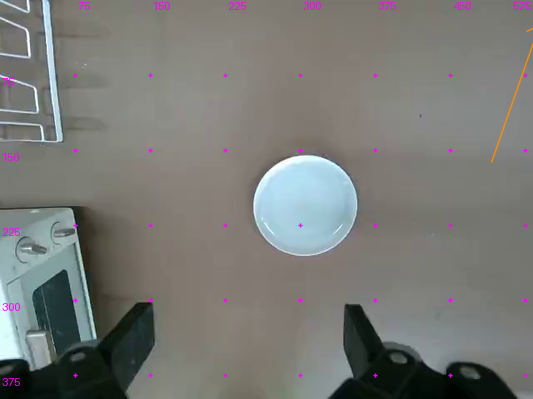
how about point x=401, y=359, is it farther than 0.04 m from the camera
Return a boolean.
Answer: True
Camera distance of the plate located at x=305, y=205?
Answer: 0.596 m.
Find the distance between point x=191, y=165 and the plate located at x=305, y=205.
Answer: 0.220 m.
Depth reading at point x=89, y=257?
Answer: 0.628 m.
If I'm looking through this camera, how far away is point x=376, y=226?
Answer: 0.611 m.
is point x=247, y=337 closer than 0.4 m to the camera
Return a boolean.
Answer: False
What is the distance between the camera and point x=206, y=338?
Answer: 0.669 m.
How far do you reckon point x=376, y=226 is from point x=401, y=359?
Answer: 0.542 m.
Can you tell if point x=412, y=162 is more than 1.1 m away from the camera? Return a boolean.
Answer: False
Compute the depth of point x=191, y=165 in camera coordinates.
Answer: 0.586 m.
